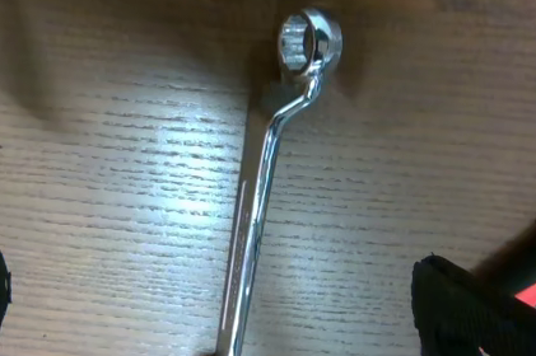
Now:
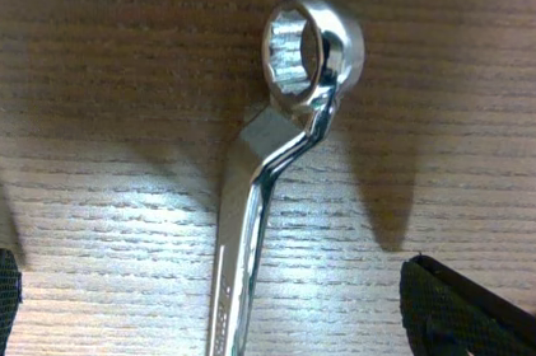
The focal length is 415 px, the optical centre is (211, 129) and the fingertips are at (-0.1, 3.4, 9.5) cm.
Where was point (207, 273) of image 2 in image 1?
[230, 212]
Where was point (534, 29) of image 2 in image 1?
[463, 37]
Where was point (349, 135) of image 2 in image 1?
[335, 107]
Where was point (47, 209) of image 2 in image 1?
[118, 154]
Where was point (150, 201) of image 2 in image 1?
[193, 151]
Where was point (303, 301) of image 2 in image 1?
[302, 241]
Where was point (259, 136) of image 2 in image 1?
[272, 100]
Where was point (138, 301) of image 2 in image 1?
[176, 234]
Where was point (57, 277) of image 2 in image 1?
[119, 210]
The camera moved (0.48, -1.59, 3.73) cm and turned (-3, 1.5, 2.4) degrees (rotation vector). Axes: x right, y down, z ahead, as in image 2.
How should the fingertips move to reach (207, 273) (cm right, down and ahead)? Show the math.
In image 1: (230, 212)
Lens distortion: small
Without the rotation = (230, 212) rotated by (3, -1.5, -2.4) degrees = (222, 189)
Parallax in y = 189 - 273 = -84 px
Pixels from centre = 189 - 129 = 60 px
Depth = (focal length * move down - pixels from centre * move ahead) / parallax = (415 * (-1.59) - 60 * 3.73) / (-84) = (-659.85 - 223.8) / (-84) = -883.65 / (-84) = 10.5 cm
Right of the camera = (x - centre x) * depth / focal length = (207 - 211) * 10.5 / 415 = -0.1 cm
Down from the camera = (y - centre y) * depth / focal length = (273 - 129) * 10.5 / 415 = 3.6 cm
From the fingertips = (right, down, depth) - fingertips = (-0.1, 3.6, 10.5) - (-0.1, 3.4, 9.5) = (0.0, 0.2, 1.0) cm
Would closing now pinch that exact spot? maybe
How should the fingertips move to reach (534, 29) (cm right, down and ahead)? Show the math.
In image 1: (463, 37)
Lens distortion: small
Without the rotation = (463, 37) rotated by (3, -1.5, -2.4) degrees = (447, 5)
Parallax in x = 447 - 534 = -87 px
Pixels from centre = 447 - 211 = 236 px
Depth = (focal length * move right - pixels from centre * move ahead) / parallax = (415 * 0.48 - 236 * 3.73) / (-87) = (199.2 - 880.28) / (-87) = -681.08 / (-87) = 7.8 cm
Right of the camera = (x - centre x) * depth / focal length = (534 - 211) * 7.8 / 415 = 6.1 cm
Down from the camera = (y - centre y) * depth / focal length = (29 - 129) * 7.8 / 415 = -1.9 cm
From the fingertips = (right, down, depth) - fingertips = (6.1, -1.9, 7.8) - (-0.1, 3.4, 9.5) = (6.2, -5.3, -1.7) cm
Would closing now pinch that exact spot? no
